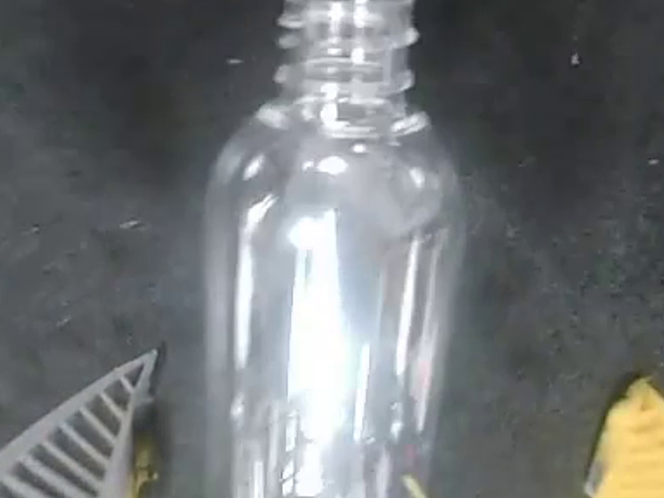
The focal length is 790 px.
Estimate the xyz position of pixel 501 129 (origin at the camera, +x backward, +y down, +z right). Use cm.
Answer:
(-15.0, -2.2, 3.1)

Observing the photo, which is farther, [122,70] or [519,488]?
[519,488]

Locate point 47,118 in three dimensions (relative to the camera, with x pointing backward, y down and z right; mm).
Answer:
(-141, -24, -52)

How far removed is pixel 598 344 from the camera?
0.17 m

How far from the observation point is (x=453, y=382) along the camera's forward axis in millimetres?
170

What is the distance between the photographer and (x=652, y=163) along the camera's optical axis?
0.15 m

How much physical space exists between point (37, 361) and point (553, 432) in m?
0.11

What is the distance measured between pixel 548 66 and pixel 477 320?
51mm

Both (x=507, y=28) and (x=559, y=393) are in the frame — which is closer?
(x=507, y=28)

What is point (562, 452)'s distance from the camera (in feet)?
0.59

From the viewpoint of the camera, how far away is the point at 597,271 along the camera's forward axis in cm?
16.3

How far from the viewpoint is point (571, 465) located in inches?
7.16

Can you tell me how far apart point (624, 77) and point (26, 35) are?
0.11 meters

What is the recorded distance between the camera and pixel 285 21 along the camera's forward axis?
0.451 ft

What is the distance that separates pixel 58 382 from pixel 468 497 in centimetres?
9.6

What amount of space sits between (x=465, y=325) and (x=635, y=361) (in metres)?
0.04

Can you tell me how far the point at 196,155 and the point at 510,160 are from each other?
0.193ft

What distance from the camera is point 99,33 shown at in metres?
0.14

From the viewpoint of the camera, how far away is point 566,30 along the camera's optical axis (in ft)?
0.47

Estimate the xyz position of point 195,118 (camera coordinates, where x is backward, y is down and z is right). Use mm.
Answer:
(-144, -24, -25)
